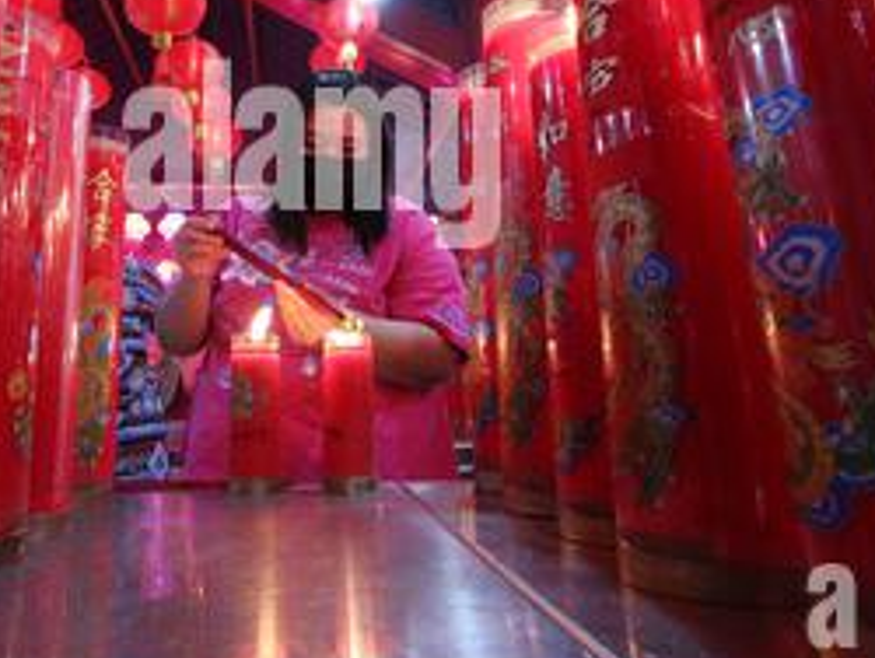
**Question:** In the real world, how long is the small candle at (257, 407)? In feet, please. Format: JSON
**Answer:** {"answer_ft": 0.7}

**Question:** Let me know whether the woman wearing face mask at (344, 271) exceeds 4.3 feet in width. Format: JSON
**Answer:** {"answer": false}

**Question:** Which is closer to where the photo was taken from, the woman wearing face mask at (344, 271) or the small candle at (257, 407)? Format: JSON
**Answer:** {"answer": "small candle"}

